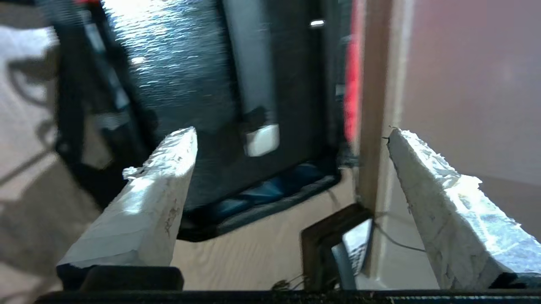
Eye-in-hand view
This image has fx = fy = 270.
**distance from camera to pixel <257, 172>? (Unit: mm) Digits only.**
260

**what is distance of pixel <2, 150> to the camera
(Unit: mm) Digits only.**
274

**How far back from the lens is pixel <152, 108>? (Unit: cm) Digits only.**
19.4

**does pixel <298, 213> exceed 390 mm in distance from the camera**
yes

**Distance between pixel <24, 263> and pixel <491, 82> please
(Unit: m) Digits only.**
0.615

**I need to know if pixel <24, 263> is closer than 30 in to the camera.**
yes

